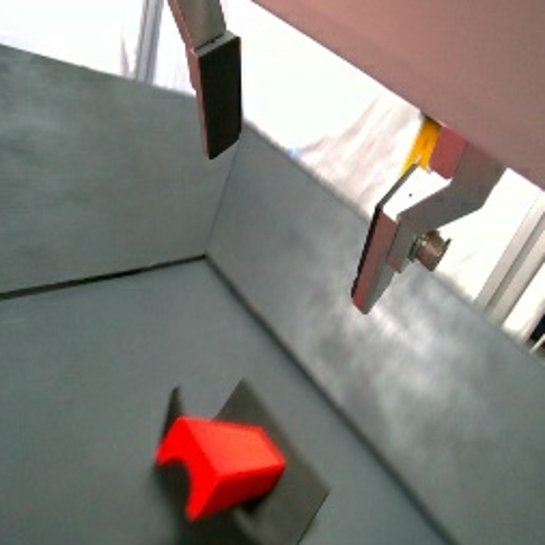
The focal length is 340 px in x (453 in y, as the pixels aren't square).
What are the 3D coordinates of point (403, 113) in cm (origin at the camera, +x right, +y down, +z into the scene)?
(21.7, -19.8, 56.1)

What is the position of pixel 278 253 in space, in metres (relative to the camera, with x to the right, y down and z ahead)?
(0.010, -0.023, 0.533)

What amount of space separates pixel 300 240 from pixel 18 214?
1.204 ft

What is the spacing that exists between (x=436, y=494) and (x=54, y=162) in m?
0.530

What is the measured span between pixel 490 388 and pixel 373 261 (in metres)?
0.389

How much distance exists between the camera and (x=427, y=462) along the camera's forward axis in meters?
0.398

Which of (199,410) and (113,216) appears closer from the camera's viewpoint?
(199,410)

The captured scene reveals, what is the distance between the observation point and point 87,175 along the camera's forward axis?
0.420 metres

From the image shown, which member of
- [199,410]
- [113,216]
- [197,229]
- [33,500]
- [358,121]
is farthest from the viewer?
[358,121]

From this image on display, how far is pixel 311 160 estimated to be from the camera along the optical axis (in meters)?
0.658

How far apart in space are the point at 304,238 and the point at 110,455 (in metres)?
0.352

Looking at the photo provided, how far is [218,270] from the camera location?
55.6cm

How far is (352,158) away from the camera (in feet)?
2.032

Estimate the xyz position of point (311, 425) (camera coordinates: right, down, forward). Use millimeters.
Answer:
(47, 139, 408)

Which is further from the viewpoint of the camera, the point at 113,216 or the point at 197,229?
the point at 197,229

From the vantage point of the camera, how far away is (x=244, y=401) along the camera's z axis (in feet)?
1.152

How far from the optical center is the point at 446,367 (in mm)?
432

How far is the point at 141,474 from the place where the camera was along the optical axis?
0.940 feet

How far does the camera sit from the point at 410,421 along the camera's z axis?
1.366 ft

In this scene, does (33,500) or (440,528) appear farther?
(440,528)

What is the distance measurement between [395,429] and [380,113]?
386mm

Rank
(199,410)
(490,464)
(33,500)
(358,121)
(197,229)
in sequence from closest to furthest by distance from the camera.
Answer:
(33,500) → (199,410) → (490,464) → (197,229) → (358,121)

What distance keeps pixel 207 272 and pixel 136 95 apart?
22.1 centimetres
